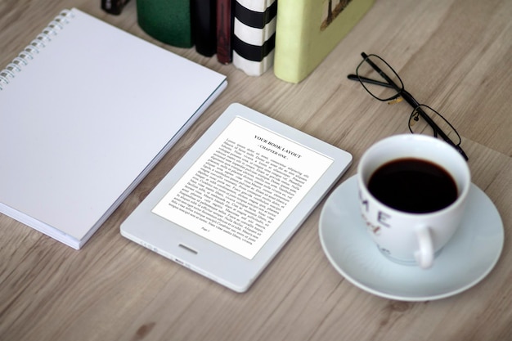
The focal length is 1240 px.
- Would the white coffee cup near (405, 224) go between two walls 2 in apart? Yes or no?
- No
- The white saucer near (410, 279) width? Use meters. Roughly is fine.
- 0.13 m
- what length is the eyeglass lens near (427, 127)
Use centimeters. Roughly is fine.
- 4 cm
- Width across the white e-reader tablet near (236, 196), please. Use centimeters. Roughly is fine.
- 11 cm
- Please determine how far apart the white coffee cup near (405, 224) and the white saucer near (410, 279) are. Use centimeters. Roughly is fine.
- 7 cm
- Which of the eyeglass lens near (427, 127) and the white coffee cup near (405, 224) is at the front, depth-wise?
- The white coffee cup
